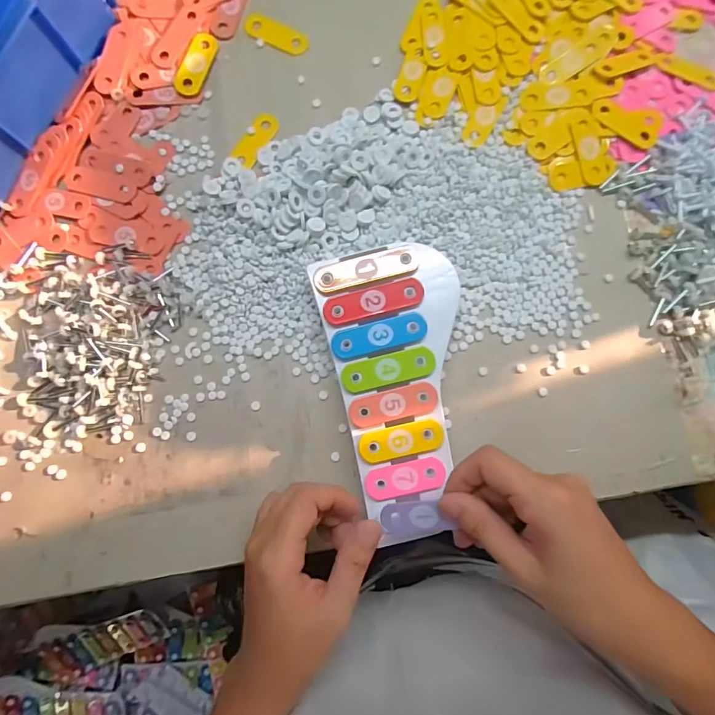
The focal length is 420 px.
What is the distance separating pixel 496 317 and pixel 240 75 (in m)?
0.328

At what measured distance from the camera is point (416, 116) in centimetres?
38.6

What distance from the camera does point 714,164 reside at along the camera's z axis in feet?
1.193

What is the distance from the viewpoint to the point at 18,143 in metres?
0.368

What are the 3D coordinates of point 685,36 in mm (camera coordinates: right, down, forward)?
(313, -306, 398)

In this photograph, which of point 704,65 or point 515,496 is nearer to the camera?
point 515,496

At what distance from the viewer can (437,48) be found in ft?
1.279

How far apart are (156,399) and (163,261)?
0.122 metres

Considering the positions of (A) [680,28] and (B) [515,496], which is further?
(A) [680,28]

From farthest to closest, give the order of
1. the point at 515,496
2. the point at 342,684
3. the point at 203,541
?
the point at 203,541, the point at 342,684, the point at 515,496

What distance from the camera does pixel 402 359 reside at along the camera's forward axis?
323 millimetres

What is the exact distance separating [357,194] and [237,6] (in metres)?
0.232

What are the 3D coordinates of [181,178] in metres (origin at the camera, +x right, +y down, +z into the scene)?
(-0.162, -0.165, 0.385)

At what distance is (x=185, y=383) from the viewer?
0.360m

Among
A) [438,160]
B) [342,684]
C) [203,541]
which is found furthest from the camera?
[438,160]

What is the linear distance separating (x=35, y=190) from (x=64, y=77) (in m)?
0.105

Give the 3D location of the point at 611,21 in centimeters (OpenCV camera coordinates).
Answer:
(23.3, -30.8, 38.3)

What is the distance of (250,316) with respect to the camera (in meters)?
0.365

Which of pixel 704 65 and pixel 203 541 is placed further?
pixel 704 65

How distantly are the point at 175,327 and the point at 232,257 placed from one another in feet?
0.260

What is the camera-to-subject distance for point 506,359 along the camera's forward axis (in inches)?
14.09

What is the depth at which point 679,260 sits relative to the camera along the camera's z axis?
0.360 m

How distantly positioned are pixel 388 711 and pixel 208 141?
472 mm
